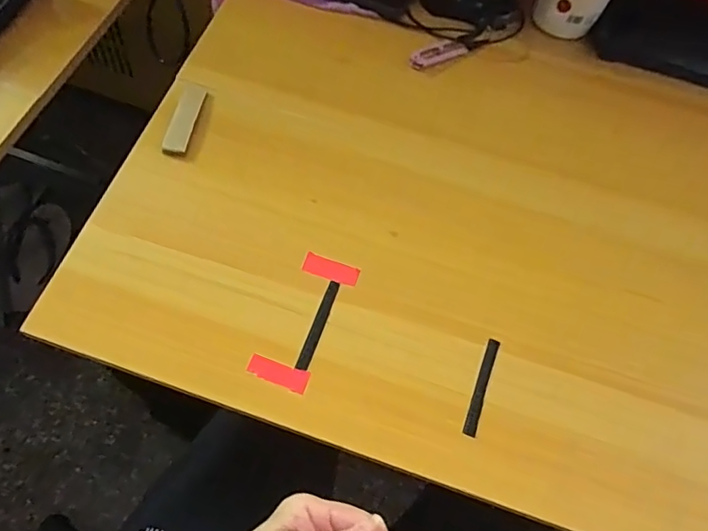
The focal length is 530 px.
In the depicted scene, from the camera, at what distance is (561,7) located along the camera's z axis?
62.6cm

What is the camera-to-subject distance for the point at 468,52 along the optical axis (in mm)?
622

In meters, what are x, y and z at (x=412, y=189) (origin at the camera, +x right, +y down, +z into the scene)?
(0.057, -0.075, 0.562)

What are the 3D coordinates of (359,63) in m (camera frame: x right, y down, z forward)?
(0.002, -0.212, 0.589)

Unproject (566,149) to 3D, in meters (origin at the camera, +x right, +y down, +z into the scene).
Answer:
(0.208, -0.113, 0.568)

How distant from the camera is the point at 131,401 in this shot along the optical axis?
3.043ft

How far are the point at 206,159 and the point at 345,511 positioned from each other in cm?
35.1

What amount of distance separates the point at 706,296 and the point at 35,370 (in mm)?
1020

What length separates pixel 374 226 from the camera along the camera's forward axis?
1.798ft

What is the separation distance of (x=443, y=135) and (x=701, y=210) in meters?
0.24

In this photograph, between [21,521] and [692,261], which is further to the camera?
[21,521]

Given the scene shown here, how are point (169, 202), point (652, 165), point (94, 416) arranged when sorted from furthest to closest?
1. point (94, 416)
2. point (652, 165)
3. point (169, 202)

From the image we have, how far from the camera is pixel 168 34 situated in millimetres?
857

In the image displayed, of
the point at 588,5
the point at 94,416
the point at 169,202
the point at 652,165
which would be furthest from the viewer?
the point at 94,416

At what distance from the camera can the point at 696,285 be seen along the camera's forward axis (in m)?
0.50

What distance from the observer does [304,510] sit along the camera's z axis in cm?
31.3

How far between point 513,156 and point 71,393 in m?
0.85

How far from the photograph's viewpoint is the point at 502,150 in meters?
0.57

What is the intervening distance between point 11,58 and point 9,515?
70.5 cm

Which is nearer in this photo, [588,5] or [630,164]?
[630,164]

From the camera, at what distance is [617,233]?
20.93 inches

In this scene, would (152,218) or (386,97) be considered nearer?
(152,218)

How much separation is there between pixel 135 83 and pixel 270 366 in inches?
25.90
